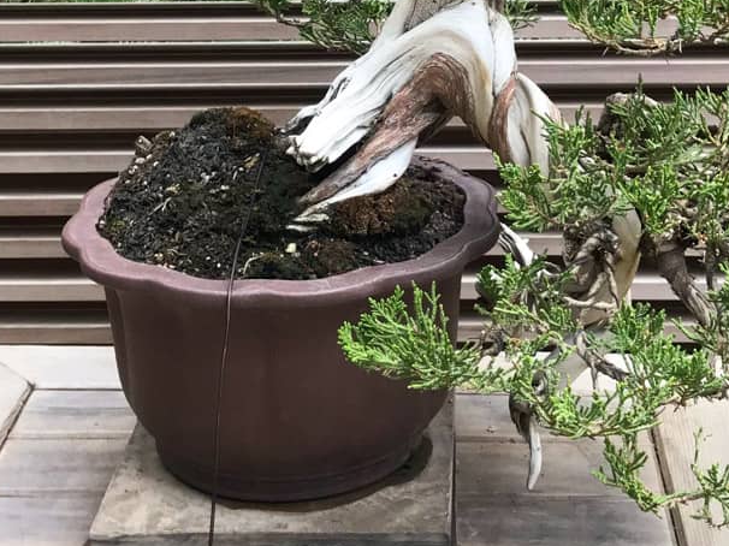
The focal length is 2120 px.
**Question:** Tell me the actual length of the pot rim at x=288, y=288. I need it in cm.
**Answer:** 35.4 cm

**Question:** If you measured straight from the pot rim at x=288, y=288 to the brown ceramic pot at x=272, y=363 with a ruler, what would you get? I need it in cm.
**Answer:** 7.3 cm

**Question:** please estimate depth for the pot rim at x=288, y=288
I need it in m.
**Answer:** 1.742 m

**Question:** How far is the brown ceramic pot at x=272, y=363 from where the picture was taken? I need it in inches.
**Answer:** 69.6 in

